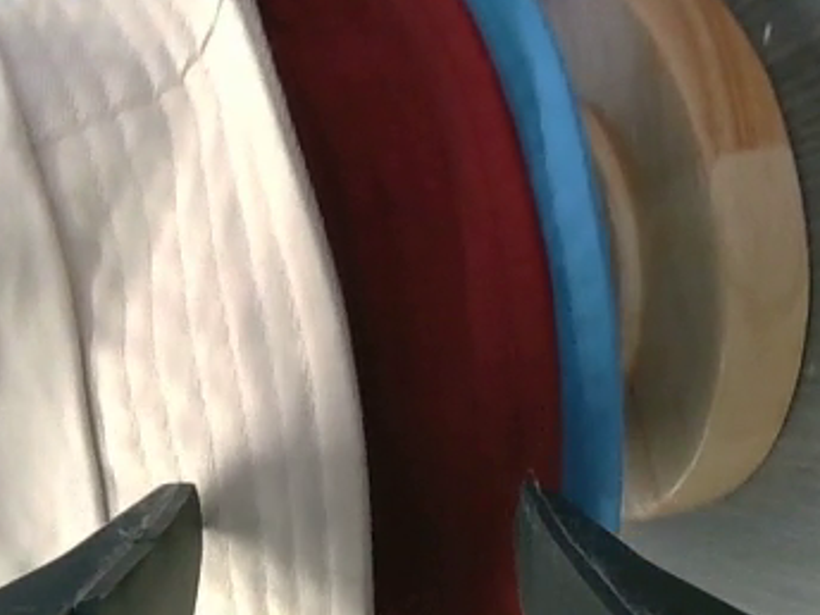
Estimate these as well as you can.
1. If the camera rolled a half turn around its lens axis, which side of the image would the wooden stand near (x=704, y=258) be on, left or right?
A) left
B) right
A
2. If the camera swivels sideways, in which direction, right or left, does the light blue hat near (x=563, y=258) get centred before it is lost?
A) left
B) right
B
